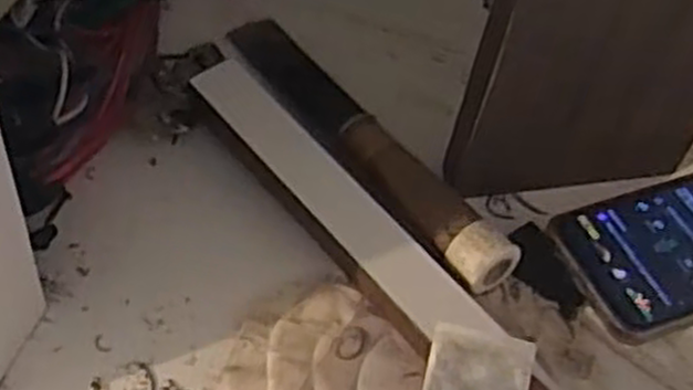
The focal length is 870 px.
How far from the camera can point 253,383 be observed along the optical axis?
1.423 feet

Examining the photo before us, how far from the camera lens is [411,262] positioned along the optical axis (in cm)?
45.3

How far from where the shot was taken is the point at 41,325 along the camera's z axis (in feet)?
1.438

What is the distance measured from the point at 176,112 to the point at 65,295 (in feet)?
0.444

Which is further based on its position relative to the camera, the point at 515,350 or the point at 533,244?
the point at 533,244

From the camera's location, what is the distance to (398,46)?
619 mm

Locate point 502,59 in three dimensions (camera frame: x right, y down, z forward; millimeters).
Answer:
(78, -68, 450)

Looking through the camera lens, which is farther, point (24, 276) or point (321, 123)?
point (321, 123)

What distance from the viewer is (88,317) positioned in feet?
1.464

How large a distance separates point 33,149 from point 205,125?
0.352 ft

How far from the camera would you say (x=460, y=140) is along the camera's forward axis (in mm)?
505

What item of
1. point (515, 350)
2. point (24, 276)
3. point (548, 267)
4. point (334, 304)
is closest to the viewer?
point (515, 350)

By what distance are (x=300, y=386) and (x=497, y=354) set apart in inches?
4.37

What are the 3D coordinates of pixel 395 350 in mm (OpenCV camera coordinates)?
(24, 80, 449)

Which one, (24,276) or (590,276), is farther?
(590,276)

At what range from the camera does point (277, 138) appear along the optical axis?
1.645ft

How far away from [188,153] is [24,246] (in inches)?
5.63

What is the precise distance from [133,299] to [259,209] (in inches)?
3.61

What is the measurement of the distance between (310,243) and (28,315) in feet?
0.518

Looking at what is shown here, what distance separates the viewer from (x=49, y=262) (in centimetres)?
46.1

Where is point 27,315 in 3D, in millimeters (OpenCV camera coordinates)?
(-163, 62, 428)

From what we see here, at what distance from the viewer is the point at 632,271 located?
0.470m

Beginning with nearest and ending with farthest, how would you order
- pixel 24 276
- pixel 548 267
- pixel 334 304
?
pixel 24 276, pixel 334 304, pixel 548 267
